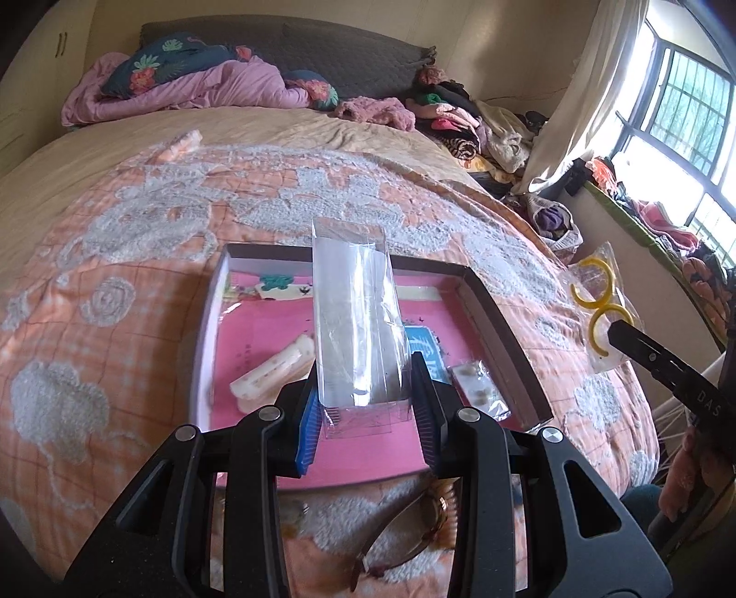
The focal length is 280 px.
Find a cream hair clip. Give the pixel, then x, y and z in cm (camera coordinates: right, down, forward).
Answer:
[276, 373], at (-6.5, 5.8, 19.2)

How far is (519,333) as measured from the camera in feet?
1.122

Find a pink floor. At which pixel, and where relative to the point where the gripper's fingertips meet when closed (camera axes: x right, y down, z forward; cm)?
[452,330], offset (9.9, 0.8, 18.6)

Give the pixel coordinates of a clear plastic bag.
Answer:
(357, 322)

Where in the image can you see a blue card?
[426,347]

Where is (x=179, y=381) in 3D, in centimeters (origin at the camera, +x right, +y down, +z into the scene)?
(-15.2, 7.1, 18.5)

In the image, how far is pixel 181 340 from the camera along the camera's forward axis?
21.1 cm

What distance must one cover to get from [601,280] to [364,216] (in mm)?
374

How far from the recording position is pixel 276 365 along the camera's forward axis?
0.196 meters

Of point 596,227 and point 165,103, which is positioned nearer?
point 165,103

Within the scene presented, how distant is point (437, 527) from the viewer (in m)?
0.156

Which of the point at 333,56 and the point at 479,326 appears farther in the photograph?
the point at 333,56

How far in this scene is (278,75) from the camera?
3.394ft

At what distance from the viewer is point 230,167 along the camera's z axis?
0.481 metres

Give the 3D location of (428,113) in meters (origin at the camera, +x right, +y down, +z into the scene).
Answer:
(0.361, -1.066, 1.415)

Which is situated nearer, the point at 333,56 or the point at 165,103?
the point at 165,103

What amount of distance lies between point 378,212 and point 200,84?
118.5cm

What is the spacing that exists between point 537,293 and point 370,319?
46.6 centimetres

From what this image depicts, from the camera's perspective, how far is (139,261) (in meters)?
0.237

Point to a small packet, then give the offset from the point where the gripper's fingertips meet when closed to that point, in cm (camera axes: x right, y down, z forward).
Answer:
[479, 391], offset (10.8, 6.0, 11.6)

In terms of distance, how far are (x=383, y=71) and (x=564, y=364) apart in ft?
6.515

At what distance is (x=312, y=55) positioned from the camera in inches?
52.17
